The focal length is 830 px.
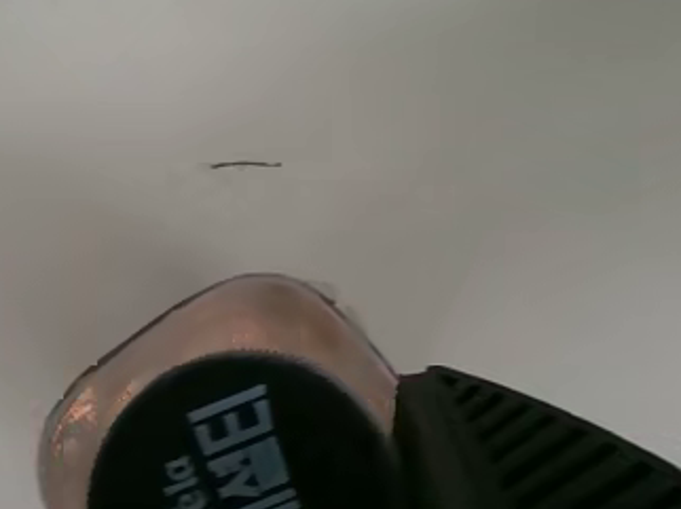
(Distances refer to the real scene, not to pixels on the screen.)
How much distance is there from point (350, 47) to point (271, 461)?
205 mm

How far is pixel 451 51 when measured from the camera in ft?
0.949

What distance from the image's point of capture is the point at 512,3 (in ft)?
0.967

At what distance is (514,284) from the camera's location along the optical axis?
0.277 meters

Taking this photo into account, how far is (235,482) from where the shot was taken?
103mm

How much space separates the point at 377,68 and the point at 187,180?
74mm

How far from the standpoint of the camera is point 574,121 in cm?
28.9

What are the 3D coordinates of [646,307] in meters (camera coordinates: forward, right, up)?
(0.280, 0.098, -0.018)

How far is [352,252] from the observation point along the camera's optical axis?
0.273m

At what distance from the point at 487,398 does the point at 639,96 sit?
20.8 cm

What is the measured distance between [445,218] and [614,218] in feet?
0.182

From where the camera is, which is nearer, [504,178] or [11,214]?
[11,214]

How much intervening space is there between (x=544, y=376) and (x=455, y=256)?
0.048m

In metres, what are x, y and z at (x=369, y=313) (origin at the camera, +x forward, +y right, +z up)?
(0.270, 0.009, -0.019)

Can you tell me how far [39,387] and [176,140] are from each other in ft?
0.304

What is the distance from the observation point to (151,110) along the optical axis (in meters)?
0.274

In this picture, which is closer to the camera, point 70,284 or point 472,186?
point 70,284

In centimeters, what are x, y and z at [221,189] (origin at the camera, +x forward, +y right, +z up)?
(27.2, -4.0, 2.1)

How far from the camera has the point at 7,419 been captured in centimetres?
25.0

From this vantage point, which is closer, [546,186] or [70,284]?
[70,284]

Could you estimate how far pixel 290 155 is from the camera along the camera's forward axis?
0.907 ft
